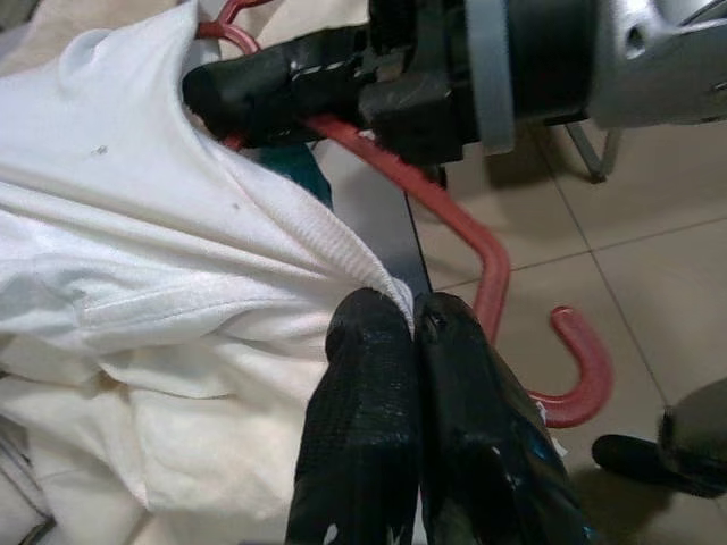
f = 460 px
From the camera's viewpoint, is the point at (156, 243) closer in than the point at (374, 449)?
[A] No
[B] Yes

[A] No

what depth is the point at (128, 528) at
[A] 106 millimetres
[B] 58 millimetres
[C] 194 millimetres

[C] 194 millimetres

What's farther from the viewpoint: the point at (324, 262) or the point at (153, 251)?
[A] the point at (153, 251)
[B] the point at (324, 262)

[A] the point at (153, 251)

what is distance of the point at (487, 144) to the camera
[A] 238 millimetres
[B] 421 millimetres
[C] 135 millimetres

[C] 135 millimetres

What distance separates the point at (203, 251) from the camera?
[A] 118 millimetres
[B] 80 millimetres

[A] 118 millimetres

what's the real distance the point at (487, 144) to the point at (153, 251)
[A] 204 millimetres
[B] 48 millimetres
[C] 23 millimetres
[D] 99 millimetres

[D] 99 millimetres

How distant is the point at (324, 262) from the point at (156, 243)?
[A] 8 millimetres
[B] 28 millimetres
[C] 51 millimetres
[D] 15 millimetres

[C] 51 millimetres

